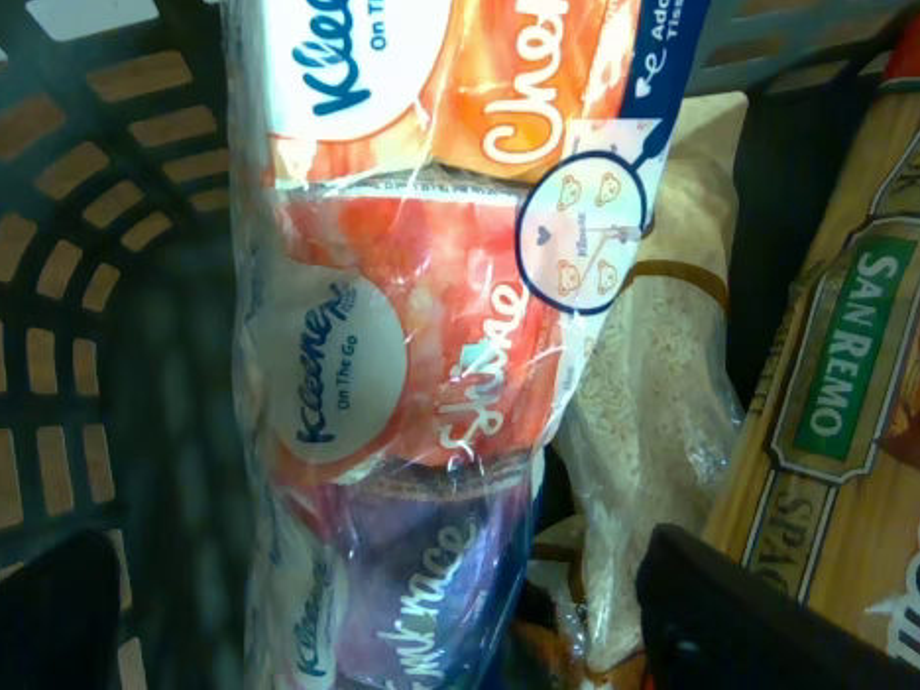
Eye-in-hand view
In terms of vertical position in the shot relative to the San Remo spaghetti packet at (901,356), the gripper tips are further down.
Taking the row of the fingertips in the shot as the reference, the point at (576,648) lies below it.
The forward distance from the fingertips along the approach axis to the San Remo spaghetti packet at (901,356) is 8 centimeters.
